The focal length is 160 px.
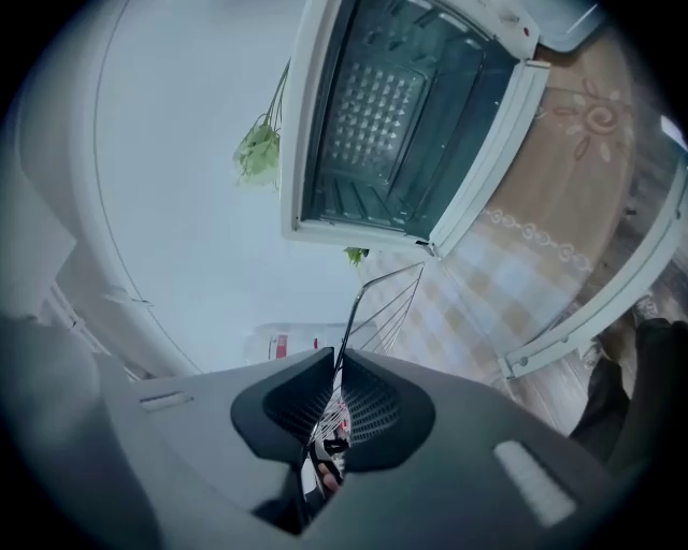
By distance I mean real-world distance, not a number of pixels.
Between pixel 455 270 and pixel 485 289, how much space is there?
0.203ft

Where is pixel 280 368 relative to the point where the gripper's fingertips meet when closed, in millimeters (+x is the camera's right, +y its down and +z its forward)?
(-24, -4, -35)

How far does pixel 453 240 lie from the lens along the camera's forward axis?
0.701ft

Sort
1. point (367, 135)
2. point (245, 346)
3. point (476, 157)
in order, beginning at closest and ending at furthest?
point (476, 157), point (367, 135), point (245, 346)

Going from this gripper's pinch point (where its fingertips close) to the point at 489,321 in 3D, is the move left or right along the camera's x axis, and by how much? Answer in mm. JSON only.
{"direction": "right", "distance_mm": 201}

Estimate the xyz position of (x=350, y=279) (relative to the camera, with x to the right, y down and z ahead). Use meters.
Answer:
(0.047, 0.046, 0.804)

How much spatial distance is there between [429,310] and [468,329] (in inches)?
3.50

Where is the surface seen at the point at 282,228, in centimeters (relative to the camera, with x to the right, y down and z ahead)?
(-7.6, -5.5, 19.9)

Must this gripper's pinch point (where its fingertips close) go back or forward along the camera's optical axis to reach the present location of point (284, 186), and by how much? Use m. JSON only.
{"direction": "forward", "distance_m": 0.054}

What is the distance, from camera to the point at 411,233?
253mm

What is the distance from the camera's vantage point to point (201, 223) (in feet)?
1.700

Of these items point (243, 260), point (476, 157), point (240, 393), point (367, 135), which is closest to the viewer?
point (240, 393)

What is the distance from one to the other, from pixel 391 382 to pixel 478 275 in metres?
0.215

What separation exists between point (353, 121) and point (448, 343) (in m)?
0.476

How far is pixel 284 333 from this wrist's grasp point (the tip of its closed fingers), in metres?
0.946

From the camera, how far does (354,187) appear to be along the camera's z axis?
33.3 cm

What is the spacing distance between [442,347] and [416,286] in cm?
13.4

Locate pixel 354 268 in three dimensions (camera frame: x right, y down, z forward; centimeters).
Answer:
(6.0, -1.2, 76.3)

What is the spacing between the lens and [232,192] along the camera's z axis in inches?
19.00

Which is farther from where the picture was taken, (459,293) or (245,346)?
(245,346)

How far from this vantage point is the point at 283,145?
12.8 centimetres

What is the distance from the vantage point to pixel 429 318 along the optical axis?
0.279 meters

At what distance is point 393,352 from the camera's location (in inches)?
14.83

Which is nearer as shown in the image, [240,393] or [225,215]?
[240,393]

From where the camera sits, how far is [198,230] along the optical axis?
0.530m

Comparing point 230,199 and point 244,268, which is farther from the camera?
point 244,268

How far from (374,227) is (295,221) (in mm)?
116
